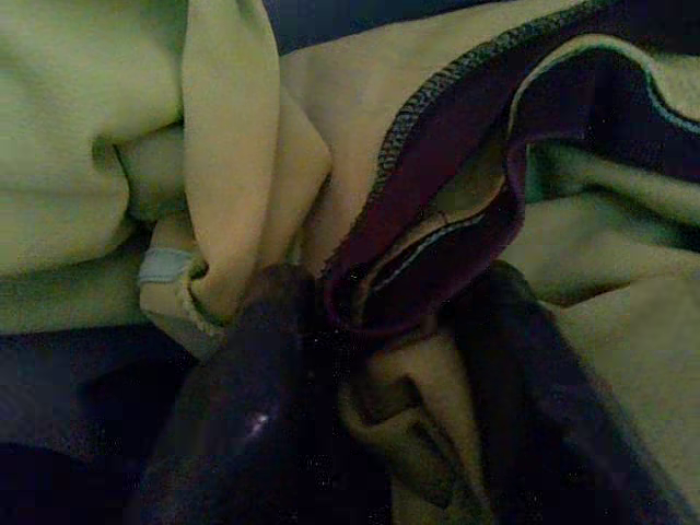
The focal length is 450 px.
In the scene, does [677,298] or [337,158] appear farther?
[337,158]

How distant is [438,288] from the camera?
0.078 metres

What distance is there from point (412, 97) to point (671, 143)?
0.047m

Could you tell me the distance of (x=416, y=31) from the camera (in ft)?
0.356

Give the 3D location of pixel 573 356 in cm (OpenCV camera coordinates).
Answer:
(3.1, 1.3, 6.2)

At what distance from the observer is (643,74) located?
2.94 inches

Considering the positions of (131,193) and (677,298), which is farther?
(131,193)

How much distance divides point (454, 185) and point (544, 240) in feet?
0.072

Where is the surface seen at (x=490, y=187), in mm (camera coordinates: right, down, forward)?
(26, -14, 83)

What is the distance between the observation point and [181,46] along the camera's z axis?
8.7 cm

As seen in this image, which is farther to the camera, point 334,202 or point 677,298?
point 334,202

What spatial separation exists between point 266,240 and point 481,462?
5.8 cm

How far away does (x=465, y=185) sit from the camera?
0.277 ft

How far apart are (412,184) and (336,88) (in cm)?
4.2

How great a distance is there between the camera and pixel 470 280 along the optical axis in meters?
0.078

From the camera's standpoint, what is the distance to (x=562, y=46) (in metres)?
0.078

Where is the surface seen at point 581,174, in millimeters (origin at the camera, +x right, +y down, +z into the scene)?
(46, -18, 88)

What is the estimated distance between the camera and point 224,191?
0.086 meters

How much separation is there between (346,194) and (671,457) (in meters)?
0.071

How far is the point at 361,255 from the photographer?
0.083 m
